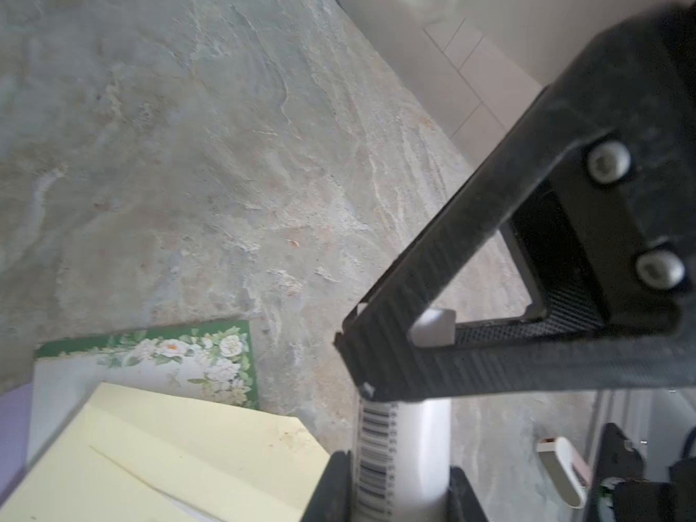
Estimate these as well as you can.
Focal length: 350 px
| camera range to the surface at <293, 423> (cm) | 22.7 |
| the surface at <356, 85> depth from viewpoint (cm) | 50.0 |
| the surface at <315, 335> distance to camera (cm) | 31.8 |
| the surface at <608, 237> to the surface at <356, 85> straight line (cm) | 49.2 |
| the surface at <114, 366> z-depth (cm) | 24.7 |
